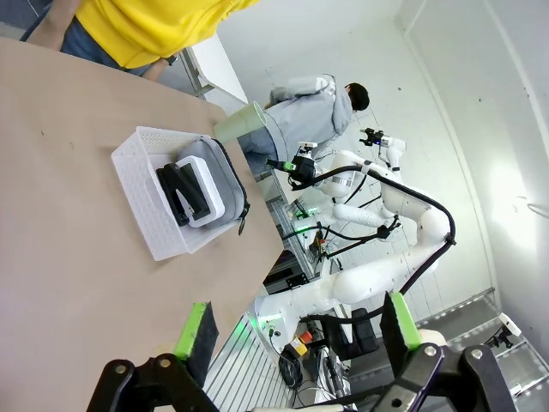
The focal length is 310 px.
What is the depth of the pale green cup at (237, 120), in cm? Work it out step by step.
Actual size ≈ 7.5 cm
Edge pixels: (233, 113), (244, 134)
Size in the image = √((244 − 233)² + (134 − 113)²) = 24 px
Depth = focal length × actual size ÷ size in the image = 310 × 7.5 ÷ 24 = 96.9 cm
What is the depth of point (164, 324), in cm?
43.4
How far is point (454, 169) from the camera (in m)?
3.118
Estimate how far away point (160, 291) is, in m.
0.460
